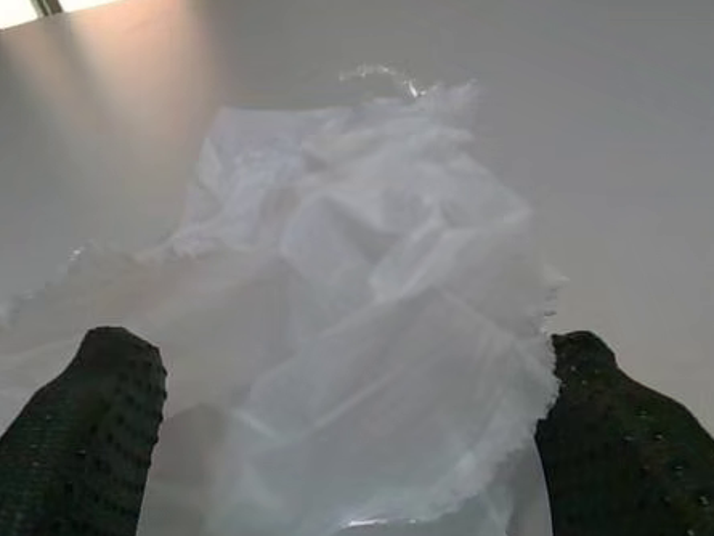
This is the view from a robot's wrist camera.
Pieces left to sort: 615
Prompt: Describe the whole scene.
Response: Two black, bumpy gripper fingers reach in from the lower left and lower right. Between them is a rumpled piece of cloudy, translucent plastic with jagged edges. The surface behind it is plain and greyish, with a warm glow of light near the upper left.

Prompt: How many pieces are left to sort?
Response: There are 615 pieces left to sort.

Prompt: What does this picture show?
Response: A crumpled, see-through sheet of plastic with ragged edges lies on a pale surface between two dark, textured gripper fingers.

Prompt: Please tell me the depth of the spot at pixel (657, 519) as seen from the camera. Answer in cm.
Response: 6.6

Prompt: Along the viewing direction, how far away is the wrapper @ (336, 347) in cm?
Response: 9.0

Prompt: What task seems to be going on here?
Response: The gripper seems to be picking up or handling a piece of thin plastic.

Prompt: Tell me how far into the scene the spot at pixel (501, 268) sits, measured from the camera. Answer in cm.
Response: 9.7

